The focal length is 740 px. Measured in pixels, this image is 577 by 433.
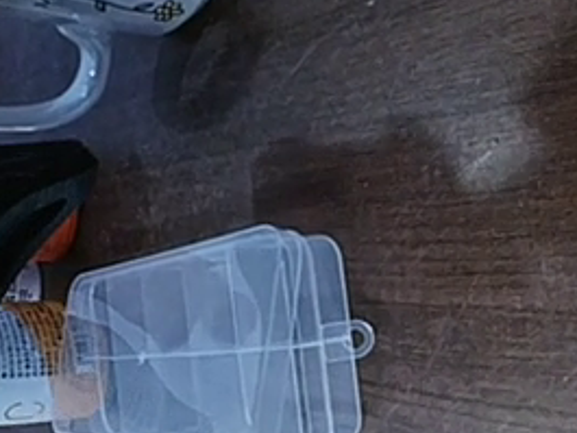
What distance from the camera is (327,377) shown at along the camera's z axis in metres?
0.213

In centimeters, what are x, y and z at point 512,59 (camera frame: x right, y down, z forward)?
(5.5, -3.6, 17.1)

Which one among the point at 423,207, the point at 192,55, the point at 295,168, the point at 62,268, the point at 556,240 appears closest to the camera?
the point at 556,240

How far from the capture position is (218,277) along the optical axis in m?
0.241

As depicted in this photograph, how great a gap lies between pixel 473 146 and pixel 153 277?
4.99 inches

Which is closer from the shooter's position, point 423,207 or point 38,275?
point 423,207

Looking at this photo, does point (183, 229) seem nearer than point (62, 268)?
Yes

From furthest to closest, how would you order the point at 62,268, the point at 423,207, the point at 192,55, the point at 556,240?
the point at 62,268, the point at 192,55, the point at 423,207, the point at 556,240

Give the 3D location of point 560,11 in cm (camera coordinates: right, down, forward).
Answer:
(6.5, -4.5, 16.0)

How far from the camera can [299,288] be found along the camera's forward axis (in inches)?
8.65

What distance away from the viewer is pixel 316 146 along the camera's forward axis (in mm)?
221

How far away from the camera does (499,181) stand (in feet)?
0.576

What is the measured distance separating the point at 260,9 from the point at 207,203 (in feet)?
0.229

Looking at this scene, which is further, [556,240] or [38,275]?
[38,275]

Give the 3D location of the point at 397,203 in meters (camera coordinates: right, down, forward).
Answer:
(0.029, -0.003, 0.198)

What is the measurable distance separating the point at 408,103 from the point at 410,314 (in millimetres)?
56

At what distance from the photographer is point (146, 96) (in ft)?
0.944

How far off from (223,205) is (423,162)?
3.34 inches

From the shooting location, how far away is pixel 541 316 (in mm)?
167

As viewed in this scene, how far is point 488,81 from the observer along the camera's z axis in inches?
6.94

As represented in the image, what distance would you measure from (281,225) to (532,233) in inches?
3.41

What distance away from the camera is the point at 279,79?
9.12 inches
